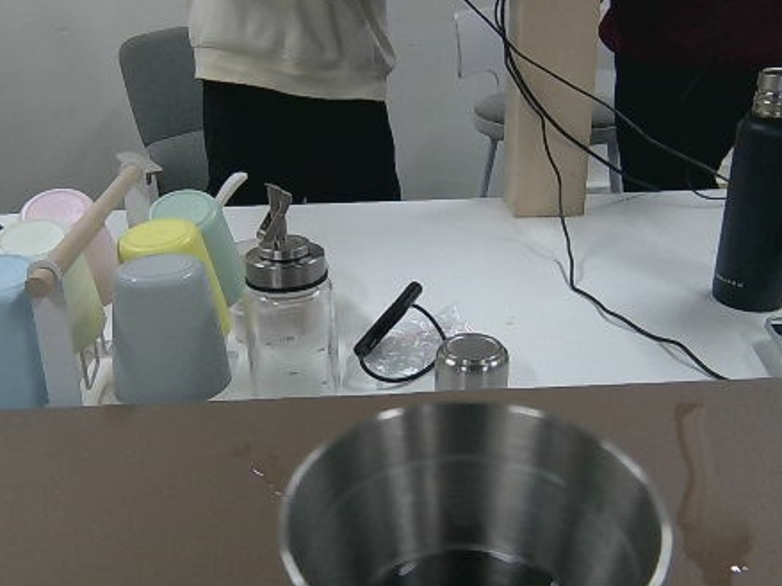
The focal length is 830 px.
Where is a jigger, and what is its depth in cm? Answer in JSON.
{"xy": [476, 547], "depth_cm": 23.3}
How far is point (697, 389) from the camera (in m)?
0.481
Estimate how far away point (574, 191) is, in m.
1.067
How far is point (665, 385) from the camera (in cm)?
48.6
